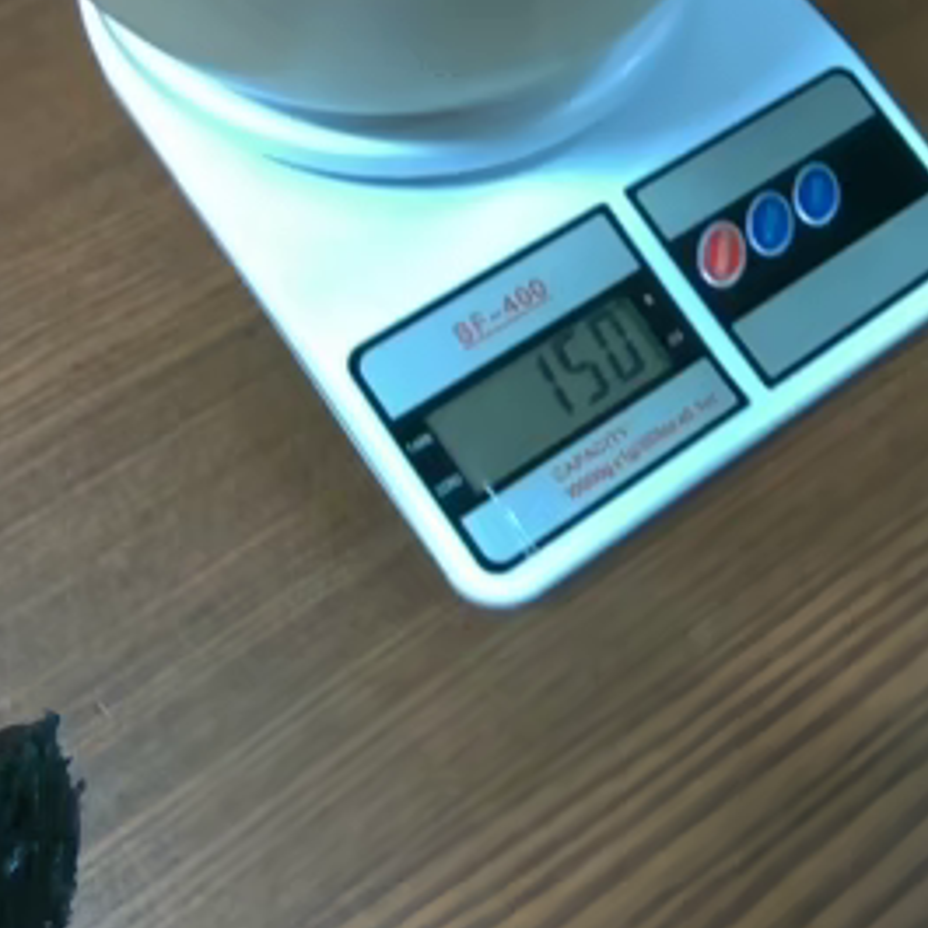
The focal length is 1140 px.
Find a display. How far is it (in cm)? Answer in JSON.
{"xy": [576, 376], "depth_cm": 24.2}
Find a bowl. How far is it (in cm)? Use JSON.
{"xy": [453, 36], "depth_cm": 18.8}
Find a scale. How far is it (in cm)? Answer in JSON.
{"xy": [576, 274], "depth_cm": 24.8}
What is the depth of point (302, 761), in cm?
22.7
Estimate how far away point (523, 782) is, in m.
0.231
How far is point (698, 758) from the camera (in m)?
0.237
